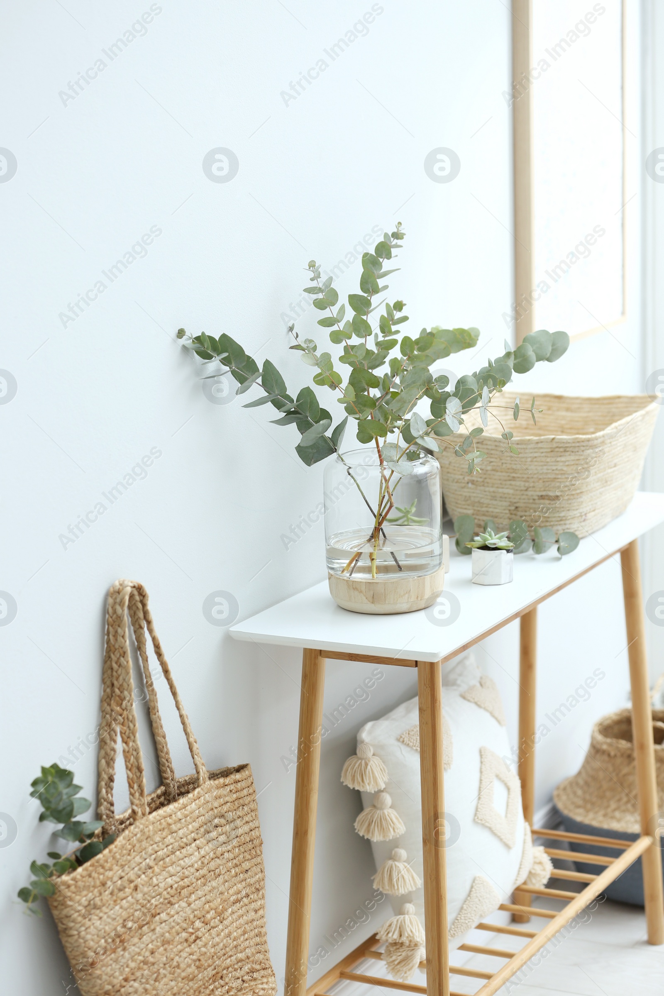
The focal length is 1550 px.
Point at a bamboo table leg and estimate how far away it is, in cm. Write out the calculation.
Pixel: (526, 726)
Opposite edges: (523, 920), (532, 610)
Apparent span = sqrt((532 - 523)^2 + (920 - 610)^2) = 310 px
Physical span: about 60.6 cm
Depth = focal length * physical span / apparent span = 1550 * 60.6 / 310 = 303.0 cm
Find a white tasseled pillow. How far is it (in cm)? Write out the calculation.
Pixel: (465, 796)
Opposite edges: (443, 668), (463, 939)
Apparent span = sqrt((463 - 443)^2 + (939 - 668)^2) = 272 px
Physical span: about 44.6 cm
Depth = focal length * physical span / apparent span = 1550 * 44.6 / 272 = 254.2 cm
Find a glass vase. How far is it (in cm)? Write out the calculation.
Pixel: (381, 518)
Opposite edges: (360, 450), (403, 580)
Apparent span = sqrt((403 - 360)^2 + (580 - 450)^2) = 137 px
Physical span: about 20.1 cm
Depth = focal length * physical span / apparent span = 1550 * 20.1 / 137 = 227.4 cm
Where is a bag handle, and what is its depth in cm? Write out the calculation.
Pixel: (125, 707)
Opposite edges: (128, 582), (140, 819)
Apparent span = sqrt((140 - 128)^2 + (819 - 582)^2) = 237 px
Physical span: about 30.9 cm
Depth = focal length * physical span / apparent span = 1550 * 30.9 / 237 = 202.1 cm
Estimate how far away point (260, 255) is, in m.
2.25
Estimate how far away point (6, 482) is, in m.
1.89
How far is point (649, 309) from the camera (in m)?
3.83
